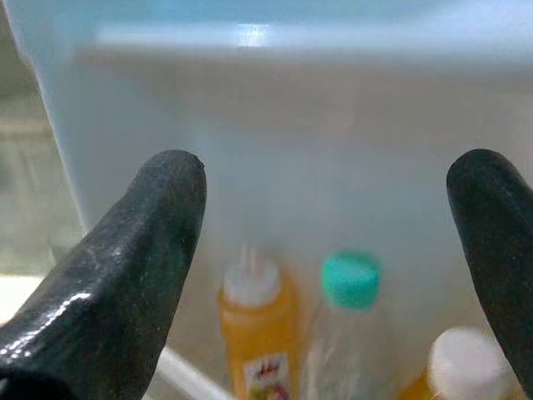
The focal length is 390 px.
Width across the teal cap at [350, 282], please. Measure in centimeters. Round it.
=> I'd say 3 centimeters.
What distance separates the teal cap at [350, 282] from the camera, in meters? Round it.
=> Maybe 0.17 meters.
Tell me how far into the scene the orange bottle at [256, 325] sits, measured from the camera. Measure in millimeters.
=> The camera is 236 millimeters from the orange bottle at [256, 325].
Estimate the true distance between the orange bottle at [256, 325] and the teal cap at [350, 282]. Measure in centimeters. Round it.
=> Close to 9 centimeters.
